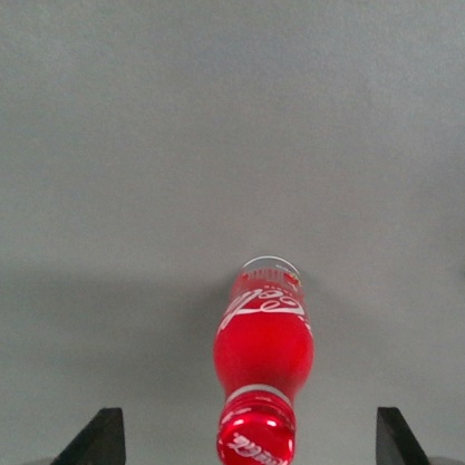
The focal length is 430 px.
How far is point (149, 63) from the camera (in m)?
0.286
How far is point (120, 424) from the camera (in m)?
0.141
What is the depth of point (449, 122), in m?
0.298
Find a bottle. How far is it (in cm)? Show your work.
Pixel: (263, 350)
Edges: (215, 368), (310, 368)
Size in pixels = 310 - 215 = 95 px
Real size ≈ 4.6 cm
Depth = focal length × real size / size in pixels = 430 × 4.6 / 95 = 20.8 cm
